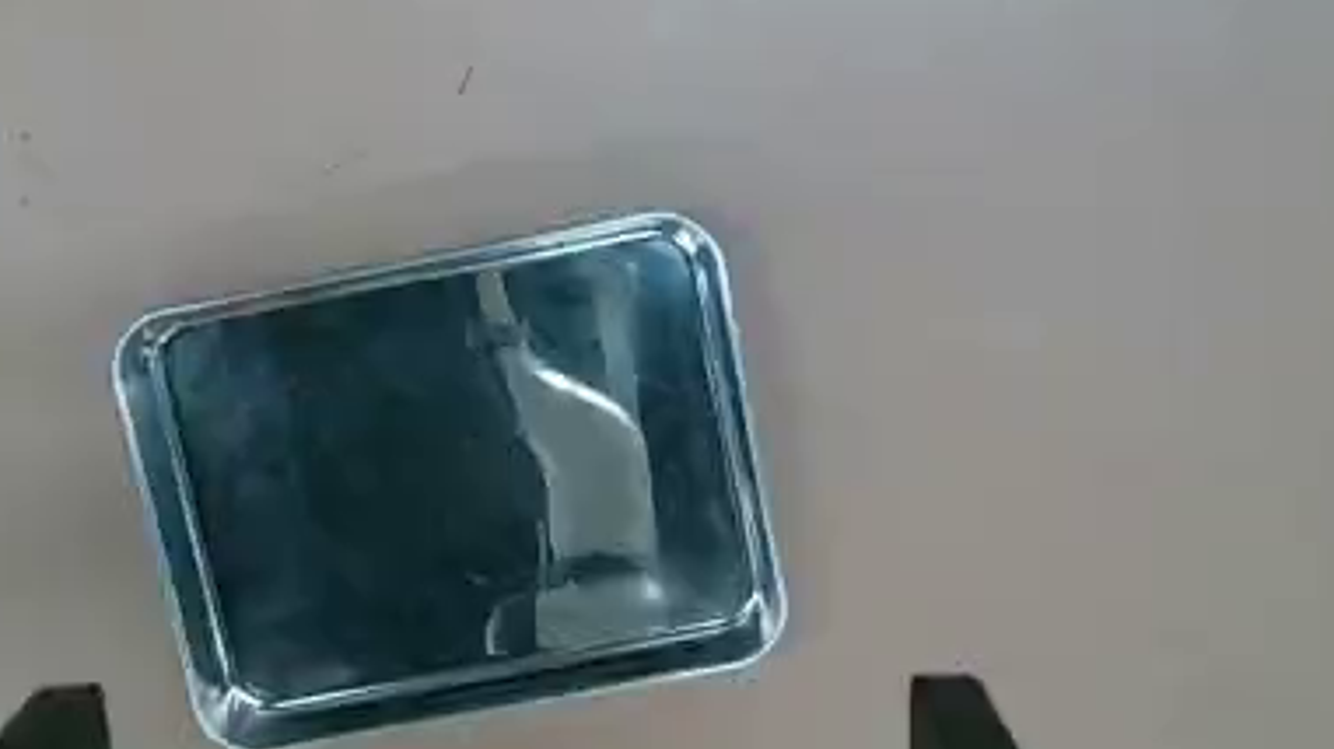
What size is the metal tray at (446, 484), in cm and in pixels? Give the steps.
True size ≈ 26.8 cm
Opposite edges: (154, 537), (750, 429)
Size in pixels = sqrt((750 - 154)^2 + (537 - 429)^2) = 606 px
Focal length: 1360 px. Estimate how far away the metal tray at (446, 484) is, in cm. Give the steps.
Distance from the camera = focal length * true size / size in pixels = 1360 * 26.8 / 606 = 60.1 cm
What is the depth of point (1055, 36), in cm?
58.0
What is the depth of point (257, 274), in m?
0.593
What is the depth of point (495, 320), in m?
0.590
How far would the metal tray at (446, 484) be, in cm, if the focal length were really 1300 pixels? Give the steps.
Distance from the camera = focal length * true size / size in pixels = 1300 * 26.8 / 606 = 57.5 cm
